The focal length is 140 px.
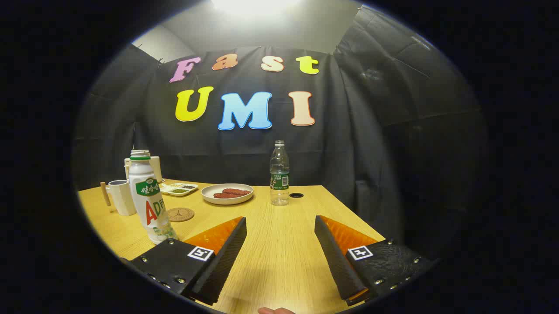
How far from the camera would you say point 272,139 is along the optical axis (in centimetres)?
88.5

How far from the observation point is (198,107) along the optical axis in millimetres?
832

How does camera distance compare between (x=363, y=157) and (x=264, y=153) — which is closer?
(x=363, y=157)

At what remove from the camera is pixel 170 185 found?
20.53 inches

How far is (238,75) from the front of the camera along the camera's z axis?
850 millimetres

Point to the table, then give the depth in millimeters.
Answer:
(279, 244), 227 millimeters

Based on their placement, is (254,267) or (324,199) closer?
(254,267)

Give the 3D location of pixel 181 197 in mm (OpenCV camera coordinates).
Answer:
(-390, 154, 436)

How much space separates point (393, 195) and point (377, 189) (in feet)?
0.359

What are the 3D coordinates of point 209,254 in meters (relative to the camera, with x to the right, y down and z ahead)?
(-0.047, 0.066, 0.063)

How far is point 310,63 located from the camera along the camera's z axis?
900 millimetres

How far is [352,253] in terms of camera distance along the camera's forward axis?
2.56 inches

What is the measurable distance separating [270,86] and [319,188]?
83.1 cm

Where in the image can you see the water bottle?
[279,174]

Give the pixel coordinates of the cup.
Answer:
(121, 197)

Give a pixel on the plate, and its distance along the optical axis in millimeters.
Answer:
(227, 193), 493 millimeters

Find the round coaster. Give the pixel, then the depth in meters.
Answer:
(181,214), 0.303 meters

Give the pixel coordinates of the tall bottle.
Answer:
[147, 196]

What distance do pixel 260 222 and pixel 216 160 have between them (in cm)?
67.4

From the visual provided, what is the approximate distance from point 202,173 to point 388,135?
45.45 inches

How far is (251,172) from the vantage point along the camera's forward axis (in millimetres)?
879

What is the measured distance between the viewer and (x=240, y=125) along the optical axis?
2.838 feet

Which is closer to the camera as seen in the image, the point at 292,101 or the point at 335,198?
the point at 335,198
